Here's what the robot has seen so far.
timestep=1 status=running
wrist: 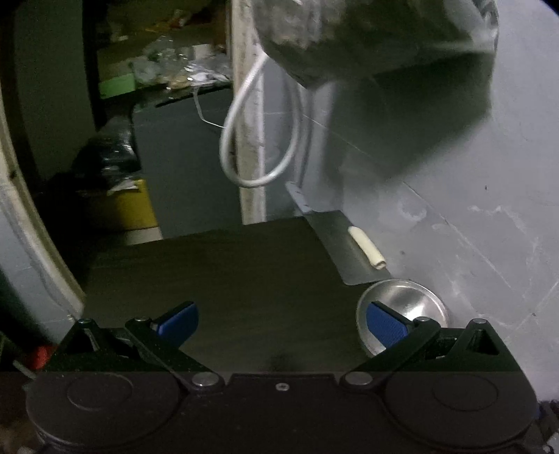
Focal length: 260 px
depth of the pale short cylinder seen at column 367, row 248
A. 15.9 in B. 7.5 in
A
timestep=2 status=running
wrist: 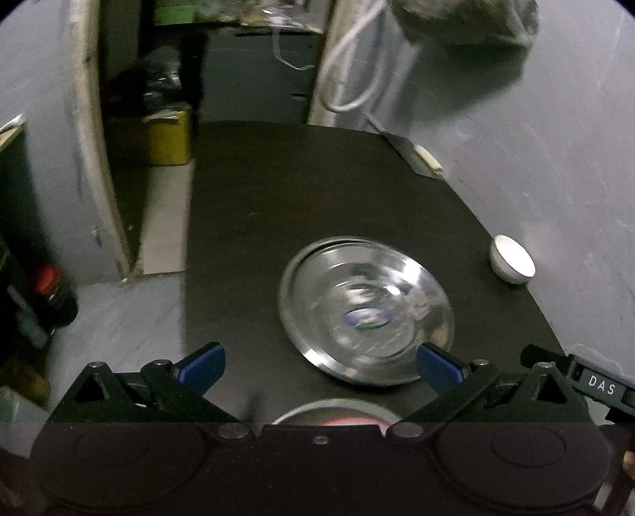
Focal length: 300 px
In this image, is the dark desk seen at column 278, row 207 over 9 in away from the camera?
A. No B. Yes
B
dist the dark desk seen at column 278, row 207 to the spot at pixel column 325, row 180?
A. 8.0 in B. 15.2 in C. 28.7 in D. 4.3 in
D
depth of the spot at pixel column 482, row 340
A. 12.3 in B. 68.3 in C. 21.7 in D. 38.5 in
A
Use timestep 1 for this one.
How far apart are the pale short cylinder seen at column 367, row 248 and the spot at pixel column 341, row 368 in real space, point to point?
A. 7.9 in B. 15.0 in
A
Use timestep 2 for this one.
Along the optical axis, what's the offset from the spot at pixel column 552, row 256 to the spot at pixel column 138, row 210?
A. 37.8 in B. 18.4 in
A
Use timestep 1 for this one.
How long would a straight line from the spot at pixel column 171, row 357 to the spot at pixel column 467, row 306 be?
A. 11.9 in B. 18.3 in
A
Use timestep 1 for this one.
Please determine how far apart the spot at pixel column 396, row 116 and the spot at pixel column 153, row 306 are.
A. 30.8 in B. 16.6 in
B
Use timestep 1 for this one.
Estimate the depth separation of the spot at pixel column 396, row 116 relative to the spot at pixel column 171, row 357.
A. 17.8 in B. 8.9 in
B
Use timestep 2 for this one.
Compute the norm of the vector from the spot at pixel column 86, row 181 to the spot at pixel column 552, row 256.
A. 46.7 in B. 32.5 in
A
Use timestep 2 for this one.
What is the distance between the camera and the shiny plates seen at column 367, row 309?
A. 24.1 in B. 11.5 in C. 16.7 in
B
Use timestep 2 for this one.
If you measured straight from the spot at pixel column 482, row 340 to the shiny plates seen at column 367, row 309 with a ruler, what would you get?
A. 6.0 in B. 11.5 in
A
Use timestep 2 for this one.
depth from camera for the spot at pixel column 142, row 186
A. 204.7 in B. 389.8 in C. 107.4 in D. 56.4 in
D
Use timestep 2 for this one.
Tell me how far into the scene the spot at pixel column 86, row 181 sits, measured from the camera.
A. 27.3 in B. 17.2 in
A
